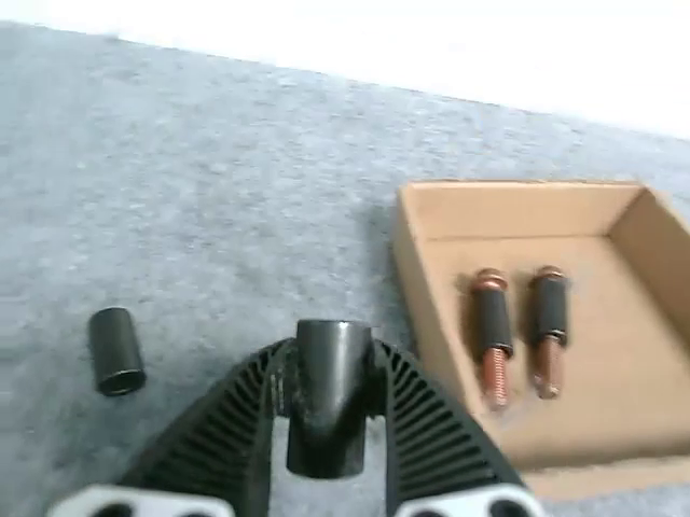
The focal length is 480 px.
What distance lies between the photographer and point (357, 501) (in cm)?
18.0

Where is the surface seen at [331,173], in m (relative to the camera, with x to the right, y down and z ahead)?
(-0.017, -0.057, 0.322)

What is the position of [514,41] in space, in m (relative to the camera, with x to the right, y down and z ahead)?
(0.125, -0.174, 0.390)

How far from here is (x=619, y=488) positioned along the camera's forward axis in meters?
0.19

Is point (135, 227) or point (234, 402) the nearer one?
point (234, 402)

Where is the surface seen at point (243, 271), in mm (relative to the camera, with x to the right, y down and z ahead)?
(-59, 7, 250)

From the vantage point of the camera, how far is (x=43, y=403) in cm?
19.0

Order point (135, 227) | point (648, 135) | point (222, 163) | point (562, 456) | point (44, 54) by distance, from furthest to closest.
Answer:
1. point (648, 135)
2. point (44, 54)
3. point (222, 163)
4. point (135, 227)
5. point (562, 456)

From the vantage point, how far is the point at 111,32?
416 mm

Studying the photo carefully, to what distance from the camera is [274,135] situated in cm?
34.5

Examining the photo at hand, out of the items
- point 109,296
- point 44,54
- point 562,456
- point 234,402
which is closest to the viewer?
point 234,402

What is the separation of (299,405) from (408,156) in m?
0.27

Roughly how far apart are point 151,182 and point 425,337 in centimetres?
18.9

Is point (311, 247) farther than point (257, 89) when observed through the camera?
No

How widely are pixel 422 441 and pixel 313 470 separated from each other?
1.24 inches

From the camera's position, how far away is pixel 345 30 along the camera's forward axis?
0.40 m

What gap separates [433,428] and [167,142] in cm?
28.8

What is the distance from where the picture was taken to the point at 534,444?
0.20 metres

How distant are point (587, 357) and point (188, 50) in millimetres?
387

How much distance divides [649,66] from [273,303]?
36.4 centimetres

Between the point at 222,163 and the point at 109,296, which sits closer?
the point at 109,296

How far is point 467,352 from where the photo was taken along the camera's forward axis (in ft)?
0.76

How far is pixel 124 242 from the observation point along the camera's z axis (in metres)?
0.25
